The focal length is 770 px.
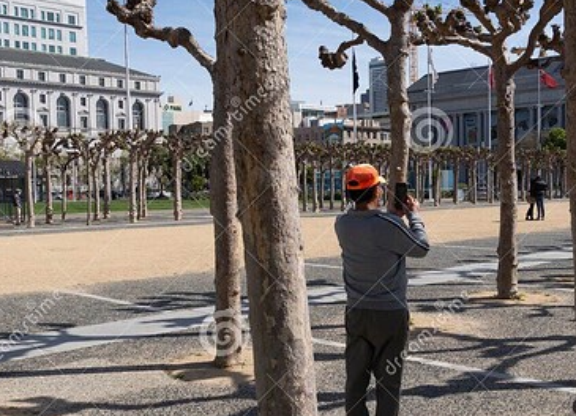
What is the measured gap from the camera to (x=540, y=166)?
65.3 m

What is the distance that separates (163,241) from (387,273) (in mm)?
22080

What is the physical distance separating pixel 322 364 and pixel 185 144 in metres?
36.4

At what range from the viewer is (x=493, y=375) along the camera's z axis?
733cm

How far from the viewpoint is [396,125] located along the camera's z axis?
32.1ft

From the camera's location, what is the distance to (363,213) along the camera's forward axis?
16.4 ft

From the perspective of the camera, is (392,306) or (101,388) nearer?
(392,306)

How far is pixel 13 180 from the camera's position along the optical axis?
1750 inches

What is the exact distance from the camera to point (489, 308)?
37.1 ft

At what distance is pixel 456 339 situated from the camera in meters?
9.10

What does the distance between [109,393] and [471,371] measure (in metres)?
3.49

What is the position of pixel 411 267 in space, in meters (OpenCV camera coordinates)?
(2.73, 1.31, 16.93)

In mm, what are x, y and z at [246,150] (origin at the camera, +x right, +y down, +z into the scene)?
(-160, -226, 3077)

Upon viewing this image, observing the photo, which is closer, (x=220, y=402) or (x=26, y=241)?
(x=220, y=402)

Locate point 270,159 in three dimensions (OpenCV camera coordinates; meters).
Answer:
(-0.07, -0.19, 3.08)

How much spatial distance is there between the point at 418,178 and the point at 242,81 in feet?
187

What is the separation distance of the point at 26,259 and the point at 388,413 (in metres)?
17.2

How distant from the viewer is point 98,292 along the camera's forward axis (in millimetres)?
14216

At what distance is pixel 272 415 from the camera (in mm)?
3191

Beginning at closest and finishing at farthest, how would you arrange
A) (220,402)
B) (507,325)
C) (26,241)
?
1. (220,402)
2. (507,325)
3. (26,241)

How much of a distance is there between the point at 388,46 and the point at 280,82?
24.3ft

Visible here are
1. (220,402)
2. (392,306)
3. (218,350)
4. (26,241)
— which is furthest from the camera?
(26,241)

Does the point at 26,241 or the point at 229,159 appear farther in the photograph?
the point at 26,241
